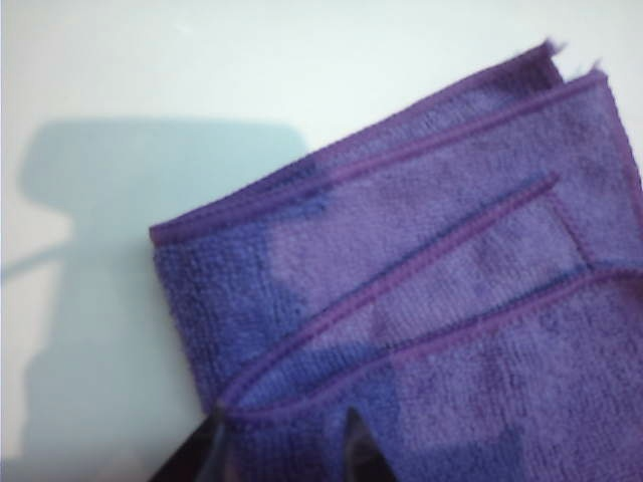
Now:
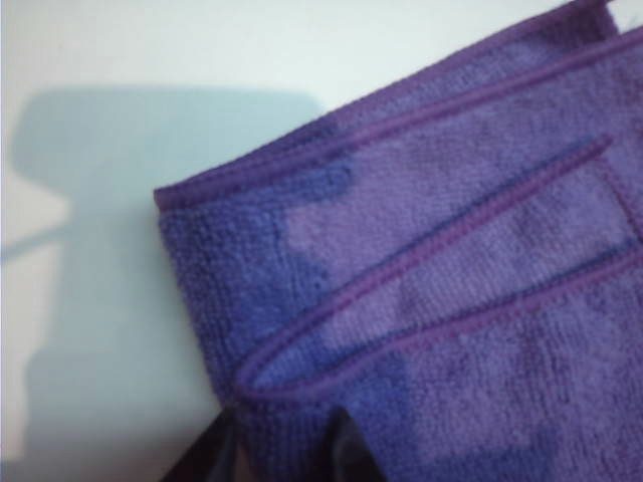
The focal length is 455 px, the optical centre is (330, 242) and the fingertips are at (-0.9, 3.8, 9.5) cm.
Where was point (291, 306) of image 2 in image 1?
[274, 331]
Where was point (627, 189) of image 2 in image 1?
[576, 220]
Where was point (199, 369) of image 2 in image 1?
[190, 390]
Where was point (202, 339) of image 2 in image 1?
[193, 363]
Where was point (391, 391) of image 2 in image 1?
[368, 409]
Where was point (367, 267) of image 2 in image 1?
[343, 294]
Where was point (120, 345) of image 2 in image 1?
[114, 363]
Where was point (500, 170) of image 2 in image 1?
[461, 204]
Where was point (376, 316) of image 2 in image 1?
[351, 339]
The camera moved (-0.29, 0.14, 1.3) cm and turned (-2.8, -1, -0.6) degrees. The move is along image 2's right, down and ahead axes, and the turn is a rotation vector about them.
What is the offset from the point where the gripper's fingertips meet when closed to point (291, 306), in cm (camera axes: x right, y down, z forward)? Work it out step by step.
Same point in image 1: (274, 331)
Lens distortion: small
Corrected for the turn = (274, 331) rotated by (2.8, 1, 0.6) degrees = (282, 307)
Parallax in x = 282 - 291 = -9 px, too small to triangulate
Depth by eye ~ 11.2 cm
Right of the camera = (x - centre x) * depth / focal length = (291 - 330) * 11.2 / 455 = -1.0 cm
Down from the camera = (y - centre y) * depth / focal length = (306 - 242) * 11.2 / 455 = 1.6 cm
From the fingertips = (right, down, depth) - fingertips = (-1.0, 1.6, 11.2) - (-0.9, 3.8, 9.5) = (-0.1, -2.2, 1.7) cm
Between the fingers? no
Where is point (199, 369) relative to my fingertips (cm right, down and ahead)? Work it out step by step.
Same point in image 1: (190, 390)
Lens distortion: small
Corrected for the turn = (190, 390) rotated by (2.8, 1, 0.6) degrees = (199, 364)
Parallax in y = 364 - 369 = -5 px, too small to triangulate
Depth by eye ~ 12.1 cm
Right of the camera = (x - centre x) * depth / focal length = (199 - 330) * 12.1 / 455 = -3.5 cm
Down from the camera = (y - centre y) * depth / focal length = (369 - 242) * 12.1 / 455 = 3.4 cm
From the fingertips = (right, down, depth) - fingertips = (-3.5, 3.4, 12.1) - (-0.9, 3.8, 9.5) = (-2.6, -0.4, 2.6) cm
Between the fingers? no
